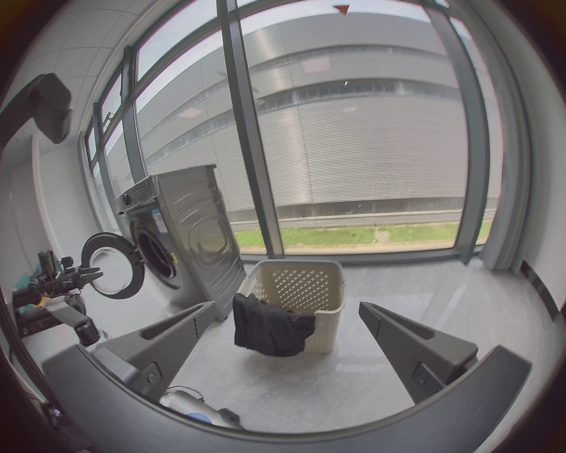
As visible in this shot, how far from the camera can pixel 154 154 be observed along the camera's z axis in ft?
3.932

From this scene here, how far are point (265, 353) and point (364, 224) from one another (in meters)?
0.928

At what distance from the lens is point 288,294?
0.750 meters

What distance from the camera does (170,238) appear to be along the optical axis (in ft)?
1.760

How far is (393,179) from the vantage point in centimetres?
77.9

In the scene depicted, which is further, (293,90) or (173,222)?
(293,90)

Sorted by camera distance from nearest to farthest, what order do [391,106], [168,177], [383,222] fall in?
[168,177]
[391,106]
[383,222]

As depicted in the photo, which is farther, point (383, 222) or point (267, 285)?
point (383, 222)

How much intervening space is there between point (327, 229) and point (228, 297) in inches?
30.88

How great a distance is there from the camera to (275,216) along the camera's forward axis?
109.1 centimetres

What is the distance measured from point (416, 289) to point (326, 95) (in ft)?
4.078

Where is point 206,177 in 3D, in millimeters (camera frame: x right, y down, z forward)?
(-397, -256, 730)

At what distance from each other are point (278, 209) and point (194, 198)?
58.1cm

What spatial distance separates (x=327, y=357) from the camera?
52.1cm

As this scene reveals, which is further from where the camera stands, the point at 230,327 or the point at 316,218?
the point at 316,218

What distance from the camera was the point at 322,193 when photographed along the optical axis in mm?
942

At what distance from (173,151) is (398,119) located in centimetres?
171.7

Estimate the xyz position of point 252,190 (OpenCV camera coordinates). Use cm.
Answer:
(-18.7, -21.8, 91.5)

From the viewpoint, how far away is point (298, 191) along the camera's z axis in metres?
0.978

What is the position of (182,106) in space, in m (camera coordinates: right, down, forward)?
(-0.822, -0.984, 0.914)

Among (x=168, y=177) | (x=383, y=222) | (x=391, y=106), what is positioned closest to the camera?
(x=168, y=177)

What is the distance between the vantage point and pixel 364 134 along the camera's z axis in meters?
0.720

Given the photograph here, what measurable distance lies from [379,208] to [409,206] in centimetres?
21.3
